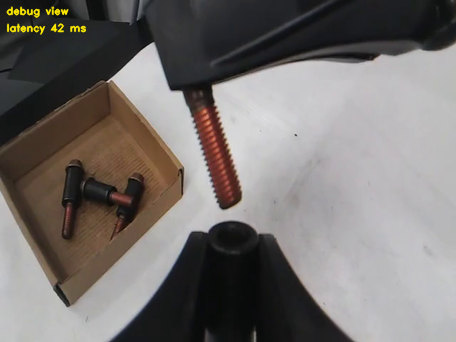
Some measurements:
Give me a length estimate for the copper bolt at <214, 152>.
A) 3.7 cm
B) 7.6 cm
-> A) 3.7 cm
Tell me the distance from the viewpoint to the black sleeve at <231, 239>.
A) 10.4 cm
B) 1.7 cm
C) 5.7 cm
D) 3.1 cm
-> A) 10.4 cm
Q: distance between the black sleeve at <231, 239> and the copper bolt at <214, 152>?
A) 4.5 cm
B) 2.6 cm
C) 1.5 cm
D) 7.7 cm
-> B) 2.6 cm
